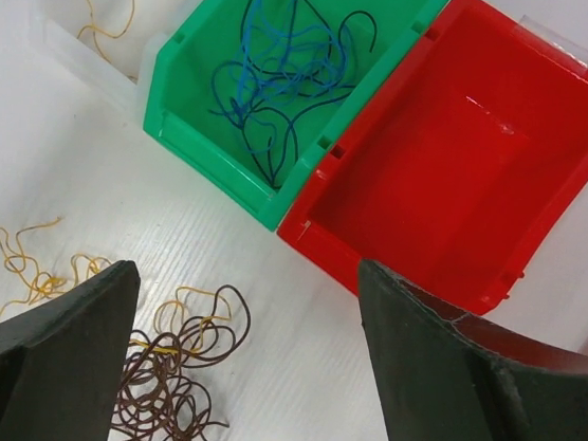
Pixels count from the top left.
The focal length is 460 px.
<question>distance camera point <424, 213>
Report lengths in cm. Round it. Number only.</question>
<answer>34</answer>
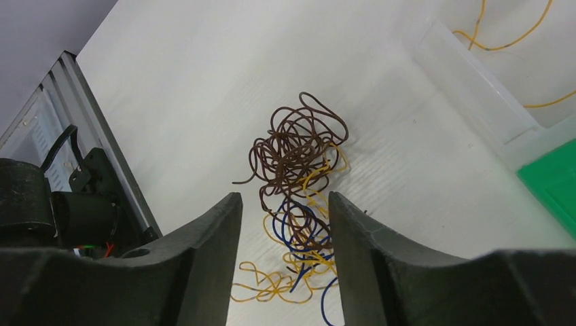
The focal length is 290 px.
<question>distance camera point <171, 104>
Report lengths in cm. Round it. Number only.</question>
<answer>35</answer>
